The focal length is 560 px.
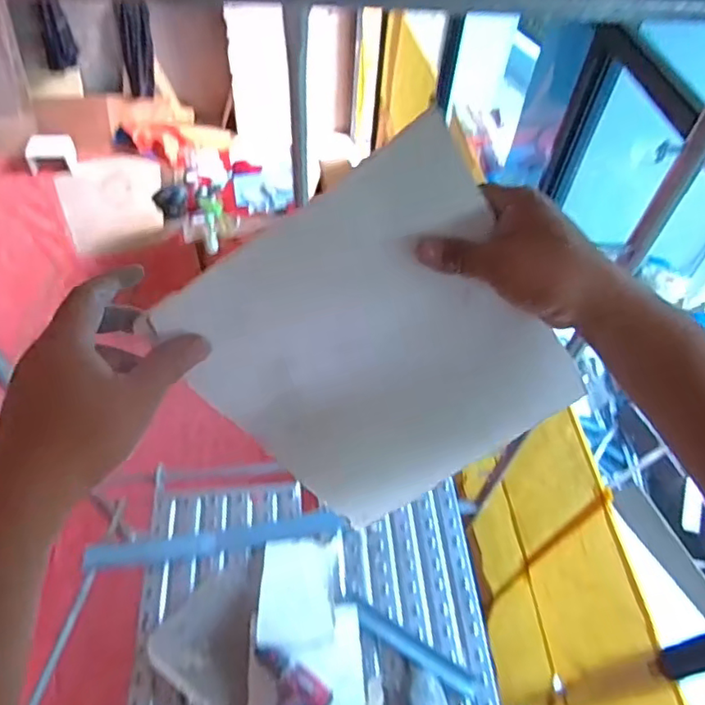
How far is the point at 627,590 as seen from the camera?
1718 mm

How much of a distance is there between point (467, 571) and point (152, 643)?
74.4 cm

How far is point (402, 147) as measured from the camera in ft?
1.105

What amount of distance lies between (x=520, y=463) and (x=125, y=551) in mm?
1537

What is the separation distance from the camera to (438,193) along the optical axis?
346mm

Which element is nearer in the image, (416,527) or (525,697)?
(416,527)

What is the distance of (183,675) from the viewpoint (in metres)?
1.260

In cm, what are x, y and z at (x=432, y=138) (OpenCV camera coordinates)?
(4.9, -13.0, 33.3)

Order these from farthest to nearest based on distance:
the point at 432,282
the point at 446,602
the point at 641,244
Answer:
the point at 446,602 > the point at 641,244 > the point at 432,282

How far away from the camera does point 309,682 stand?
1199mm

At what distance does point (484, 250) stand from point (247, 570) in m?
1.267

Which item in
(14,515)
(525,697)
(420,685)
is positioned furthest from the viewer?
(525,697)

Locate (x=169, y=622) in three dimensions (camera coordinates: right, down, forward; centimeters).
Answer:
(-40.8, 60.1, 131.8)

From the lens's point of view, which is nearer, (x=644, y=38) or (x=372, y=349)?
(x=372, y=349)

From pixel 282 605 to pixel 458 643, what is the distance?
16.46 inches

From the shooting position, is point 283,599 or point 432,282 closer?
point 432,282

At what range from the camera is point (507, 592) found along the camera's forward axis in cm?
263.2

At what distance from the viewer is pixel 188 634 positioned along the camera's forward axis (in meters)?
1.307

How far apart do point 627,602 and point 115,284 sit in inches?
73.47

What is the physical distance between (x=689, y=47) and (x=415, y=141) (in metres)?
1.424

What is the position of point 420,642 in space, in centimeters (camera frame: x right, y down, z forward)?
(16.0, 66.5, 133.6)

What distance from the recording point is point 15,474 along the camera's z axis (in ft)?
1.013

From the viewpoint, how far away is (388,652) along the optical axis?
52.38 inches
